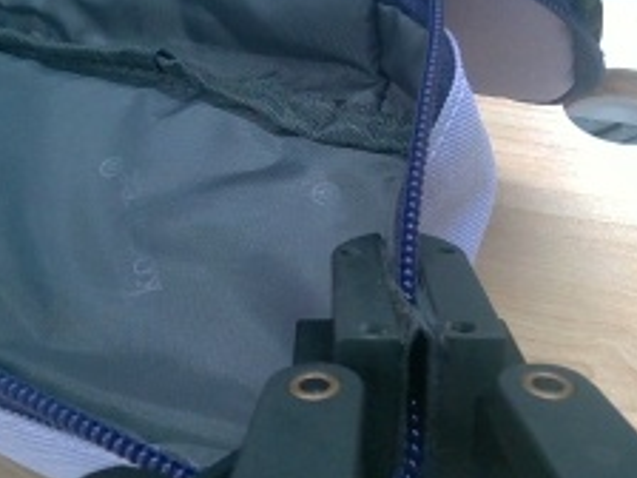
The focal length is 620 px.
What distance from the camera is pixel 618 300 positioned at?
201 millimetres

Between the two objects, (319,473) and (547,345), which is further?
(547,345)

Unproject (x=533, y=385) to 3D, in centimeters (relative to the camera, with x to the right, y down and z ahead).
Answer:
(2.4, 1.6, 6.8)

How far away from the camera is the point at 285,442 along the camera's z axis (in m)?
0.062

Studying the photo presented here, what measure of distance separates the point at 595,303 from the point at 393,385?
14.9 cm

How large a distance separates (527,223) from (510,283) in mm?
29

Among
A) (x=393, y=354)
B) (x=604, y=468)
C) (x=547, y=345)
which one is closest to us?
(x=604, y=468)

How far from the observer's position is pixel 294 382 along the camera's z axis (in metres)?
0.071

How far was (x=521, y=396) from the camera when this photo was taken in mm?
66

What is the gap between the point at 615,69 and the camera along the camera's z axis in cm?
27.6

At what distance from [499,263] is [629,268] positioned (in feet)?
0.144

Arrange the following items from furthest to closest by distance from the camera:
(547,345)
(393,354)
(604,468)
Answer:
(547,345) → (393,354) → (604,468)

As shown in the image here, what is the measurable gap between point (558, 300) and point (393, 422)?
14.4cm

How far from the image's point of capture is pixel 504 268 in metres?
0.215

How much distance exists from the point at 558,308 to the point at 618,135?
0.315 ft

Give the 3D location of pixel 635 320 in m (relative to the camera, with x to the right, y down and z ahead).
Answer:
(0.103, 0.026, 0.195)

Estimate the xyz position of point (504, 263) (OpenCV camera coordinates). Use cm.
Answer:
(6.6, 0.9, 21.6)

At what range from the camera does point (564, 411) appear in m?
0.063

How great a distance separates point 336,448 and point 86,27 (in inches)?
6.60

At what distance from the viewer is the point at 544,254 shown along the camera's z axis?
0.216 meters

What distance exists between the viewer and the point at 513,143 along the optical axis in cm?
25.3

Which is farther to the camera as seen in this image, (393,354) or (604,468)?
(393,354)
